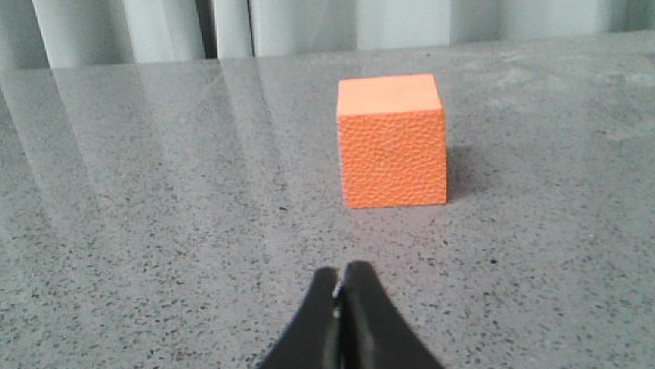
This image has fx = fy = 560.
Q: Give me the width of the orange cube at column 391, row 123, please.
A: 57 millimeters
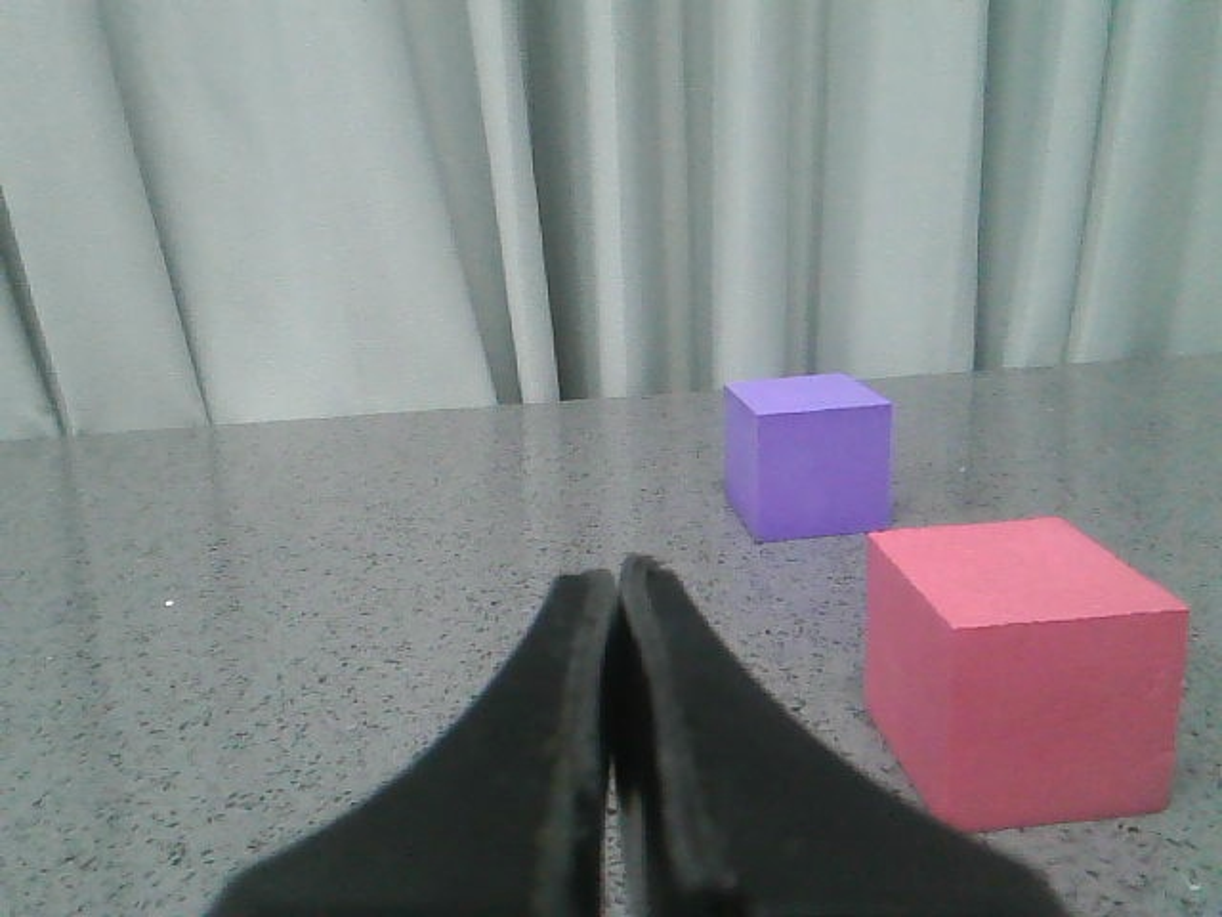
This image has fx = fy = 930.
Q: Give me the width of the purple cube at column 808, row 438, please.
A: 78 millimeters
